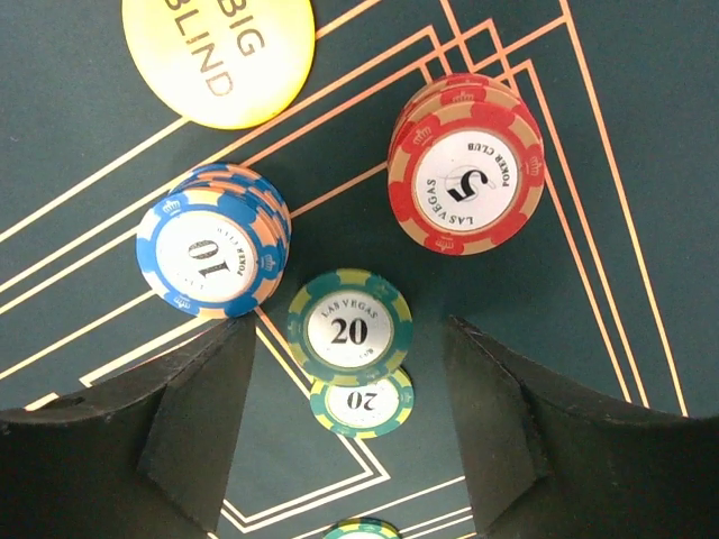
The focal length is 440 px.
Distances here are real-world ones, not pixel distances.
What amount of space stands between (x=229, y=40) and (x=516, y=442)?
0.116 meters

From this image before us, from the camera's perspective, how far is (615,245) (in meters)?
0.145

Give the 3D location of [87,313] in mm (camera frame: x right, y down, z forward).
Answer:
(-94, 16, 153)

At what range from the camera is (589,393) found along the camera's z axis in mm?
83

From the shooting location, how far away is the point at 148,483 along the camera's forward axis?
75mm

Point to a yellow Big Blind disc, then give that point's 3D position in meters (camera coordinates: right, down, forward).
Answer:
(219,51), at (-0.036, -0.057, 0.115)

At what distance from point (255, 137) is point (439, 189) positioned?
56 mm

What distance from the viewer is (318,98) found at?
12.4 cm

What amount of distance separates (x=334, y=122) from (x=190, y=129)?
0.042m

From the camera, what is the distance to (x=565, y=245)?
0.474 ft

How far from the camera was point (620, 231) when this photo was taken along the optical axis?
0.143 meters

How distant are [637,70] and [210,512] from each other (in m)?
0.163

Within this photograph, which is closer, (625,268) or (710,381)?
(625,268)

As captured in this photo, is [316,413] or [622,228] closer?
[622,228]

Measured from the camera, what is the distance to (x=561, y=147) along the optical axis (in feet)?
0.429

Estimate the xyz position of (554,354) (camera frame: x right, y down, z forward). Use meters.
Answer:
(0.073, 0.032, 0.164)

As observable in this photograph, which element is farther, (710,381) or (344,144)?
(710,381)

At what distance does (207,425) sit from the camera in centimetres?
10.4
